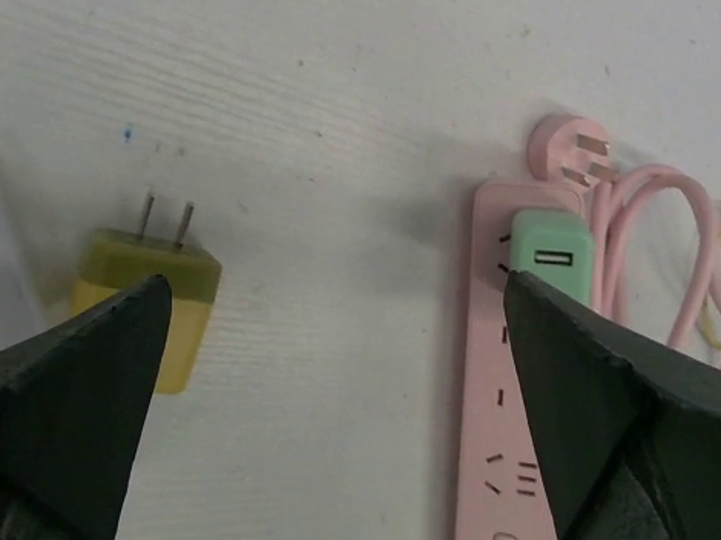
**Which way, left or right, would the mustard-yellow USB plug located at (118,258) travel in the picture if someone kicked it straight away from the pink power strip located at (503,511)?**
left

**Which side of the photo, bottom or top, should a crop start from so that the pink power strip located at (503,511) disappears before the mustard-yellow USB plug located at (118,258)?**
bottom

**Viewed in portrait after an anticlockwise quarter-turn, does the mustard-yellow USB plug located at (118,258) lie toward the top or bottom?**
bottom

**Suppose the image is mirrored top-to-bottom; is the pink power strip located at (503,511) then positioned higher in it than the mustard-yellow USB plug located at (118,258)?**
yes

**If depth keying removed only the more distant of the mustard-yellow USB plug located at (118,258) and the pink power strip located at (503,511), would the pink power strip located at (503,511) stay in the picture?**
no

